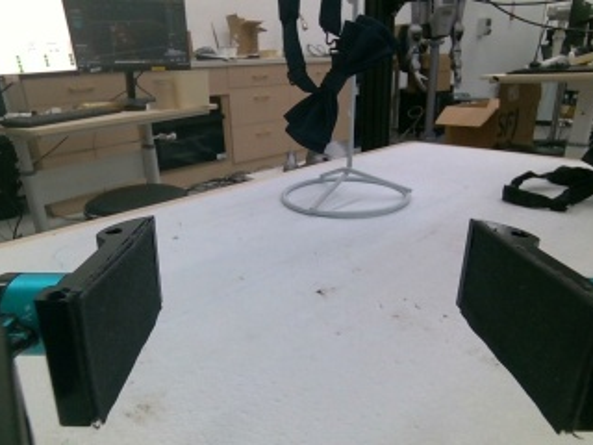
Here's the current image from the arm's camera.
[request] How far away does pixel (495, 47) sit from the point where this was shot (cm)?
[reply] 438.1 cm
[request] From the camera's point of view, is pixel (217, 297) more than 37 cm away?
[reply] nope
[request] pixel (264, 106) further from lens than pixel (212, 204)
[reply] yep
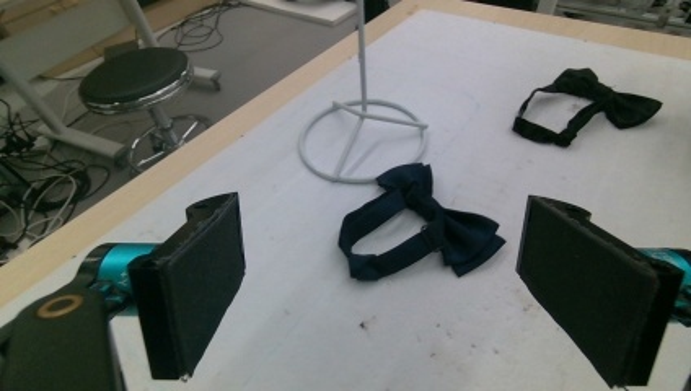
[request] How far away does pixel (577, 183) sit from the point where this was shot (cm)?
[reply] 31.1 cm
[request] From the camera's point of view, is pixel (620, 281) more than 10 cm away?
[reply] nope
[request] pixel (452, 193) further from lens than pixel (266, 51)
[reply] nope
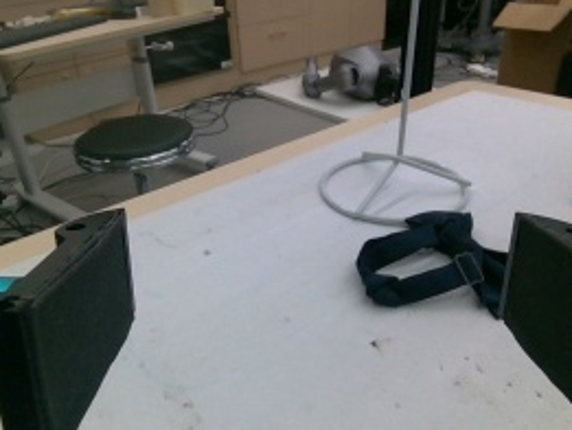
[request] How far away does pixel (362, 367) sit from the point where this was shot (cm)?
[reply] 26.9 cm
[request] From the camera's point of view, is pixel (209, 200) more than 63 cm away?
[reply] nope
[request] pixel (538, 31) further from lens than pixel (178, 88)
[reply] nope
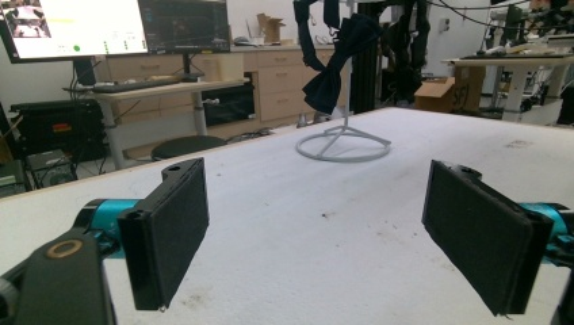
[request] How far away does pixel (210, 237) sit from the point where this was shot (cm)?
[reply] 22.9 cm
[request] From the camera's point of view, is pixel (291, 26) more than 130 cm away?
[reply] yep
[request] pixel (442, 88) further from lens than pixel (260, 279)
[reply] yep
